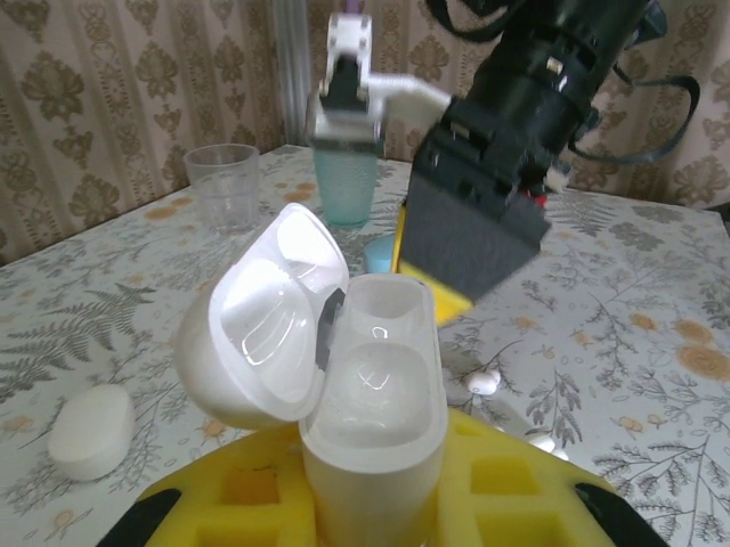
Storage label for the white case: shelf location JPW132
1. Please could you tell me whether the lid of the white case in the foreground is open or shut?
The lid of the white case is open.
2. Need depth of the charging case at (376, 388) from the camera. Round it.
I'd estimate 0.07 m.
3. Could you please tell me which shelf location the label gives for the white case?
JPW132
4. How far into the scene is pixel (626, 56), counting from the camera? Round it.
That's 0.60 m.
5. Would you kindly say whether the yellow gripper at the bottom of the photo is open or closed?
Closed around a white object
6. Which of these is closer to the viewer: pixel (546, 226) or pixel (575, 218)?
Pixel (546, 226) is closer.
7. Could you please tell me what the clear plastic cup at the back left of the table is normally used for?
It is normally used for holding drinks.
